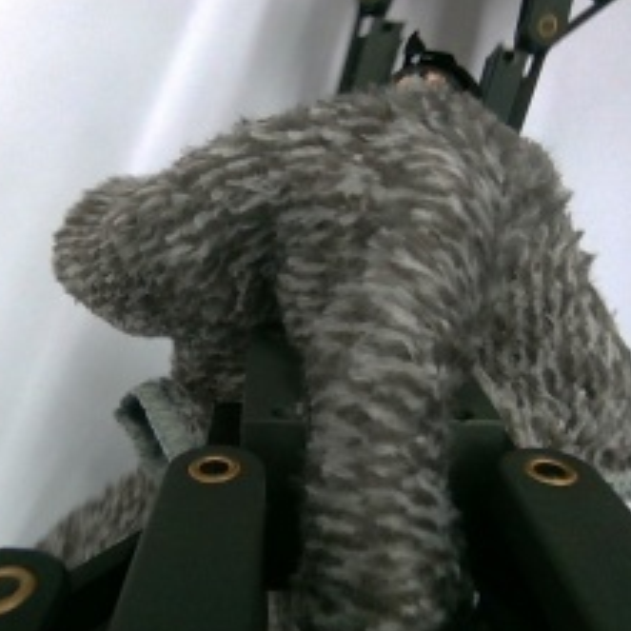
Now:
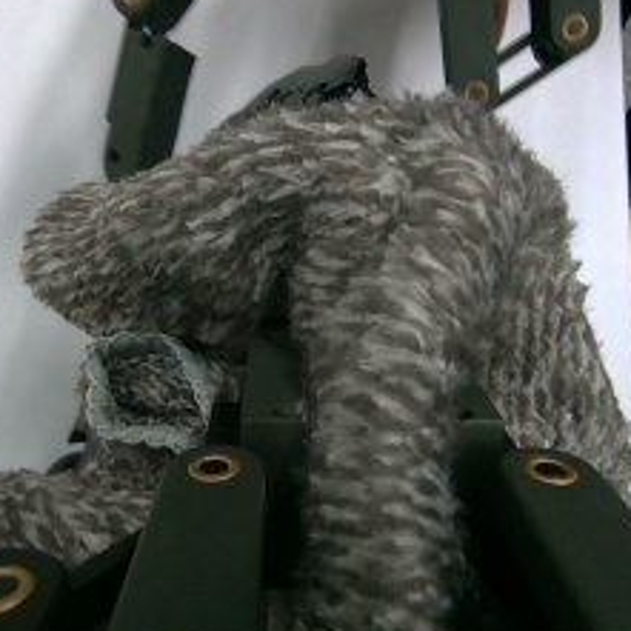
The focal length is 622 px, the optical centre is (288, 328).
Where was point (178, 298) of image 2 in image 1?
moved
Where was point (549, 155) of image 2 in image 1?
[575, 91]
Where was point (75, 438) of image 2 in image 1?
hidden
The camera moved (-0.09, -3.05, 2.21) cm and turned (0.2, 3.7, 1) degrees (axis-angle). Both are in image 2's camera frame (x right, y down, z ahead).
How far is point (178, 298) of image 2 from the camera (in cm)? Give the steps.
Same point in image 1: it moved, so can't triangulate
Estimated depth ~ 9.6 cm
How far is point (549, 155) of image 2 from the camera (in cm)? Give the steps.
Same point in image 1: (575, 91)
Lens distortion: small
Corrected for the turn = (575, 91) rotated by (-0.2, -3.7, -1) degrees = (523, 95)
Disparity in y = 95 - 155 = -60 px
Pixels from centre = 95 - 328 = -233 px
Depth = (focal length * move down - pixels from centre * move ahead) / disparity = (622 * (-3.05) - (-233) * 2.21) / (-60) = (-1897.1 - (-514.93)) / (-60) = -1382.17 / (-60) = 23.0 cm
